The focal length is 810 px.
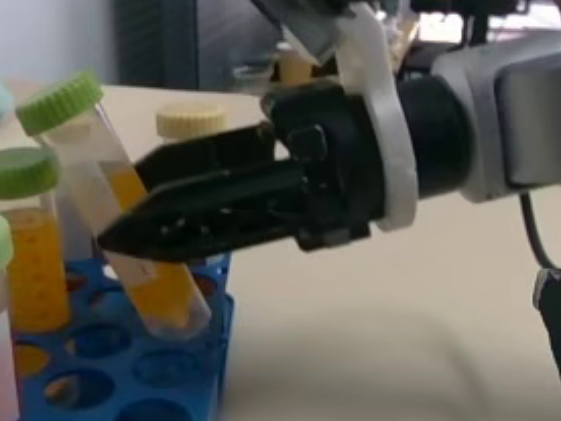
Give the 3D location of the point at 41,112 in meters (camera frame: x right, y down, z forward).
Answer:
(-0.090, -0.037, 0.296)

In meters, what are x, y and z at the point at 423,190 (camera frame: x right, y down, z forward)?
(0.055, -0.007, 0.319)

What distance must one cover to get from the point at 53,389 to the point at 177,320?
5.8 centimetres

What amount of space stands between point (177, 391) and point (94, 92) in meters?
0.118

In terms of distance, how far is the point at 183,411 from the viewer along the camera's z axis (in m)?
0.292

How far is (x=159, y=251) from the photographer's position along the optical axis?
30.4 centimetres

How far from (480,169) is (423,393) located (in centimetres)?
11.7

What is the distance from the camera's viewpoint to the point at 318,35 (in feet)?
0.992

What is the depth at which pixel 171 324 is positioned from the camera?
332mm

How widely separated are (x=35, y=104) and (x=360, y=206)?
12.8 cm

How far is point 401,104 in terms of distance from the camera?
310 mm

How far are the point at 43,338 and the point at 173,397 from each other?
0.071 m

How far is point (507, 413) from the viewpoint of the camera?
1.196 ft

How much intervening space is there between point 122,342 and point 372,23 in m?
0.166

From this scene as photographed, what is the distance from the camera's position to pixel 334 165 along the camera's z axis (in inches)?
11.78

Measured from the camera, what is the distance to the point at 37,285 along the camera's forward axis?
13.08 inches

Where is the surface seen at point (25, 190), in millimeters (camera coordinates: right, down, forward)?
(-101, -8, 311)

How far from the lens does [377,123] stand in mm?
300
